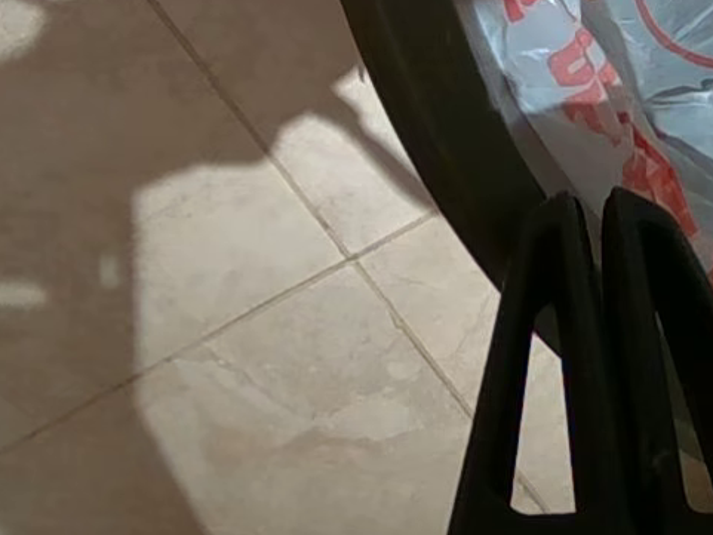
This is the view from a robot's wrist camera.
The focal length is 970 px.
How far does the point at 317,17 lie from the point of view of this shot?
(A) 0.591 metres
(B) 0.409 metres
B
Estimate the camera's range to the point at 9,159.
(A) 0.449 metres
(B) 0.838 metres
A
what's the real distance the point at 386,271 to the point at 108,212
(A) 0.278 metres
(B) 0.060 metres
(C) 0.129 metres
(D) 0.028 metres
C
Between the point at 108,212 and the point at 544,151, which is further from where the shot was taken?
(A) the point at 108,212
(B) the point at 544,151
A
